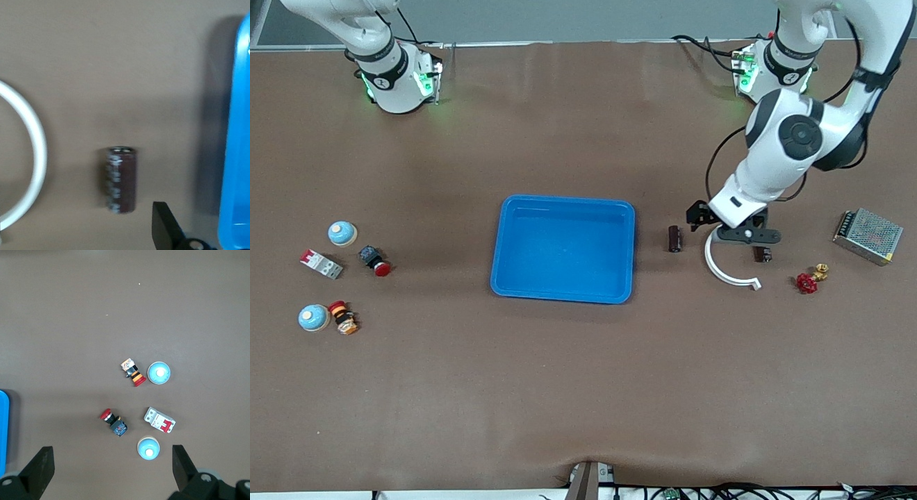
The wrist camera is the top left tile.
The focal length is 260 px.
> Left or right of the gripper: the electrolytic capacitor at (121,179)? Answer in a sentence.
The answer is right.
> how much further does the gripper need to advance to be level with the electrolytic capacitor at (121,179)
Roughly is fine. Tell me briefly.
Around 84 millimeters forward.
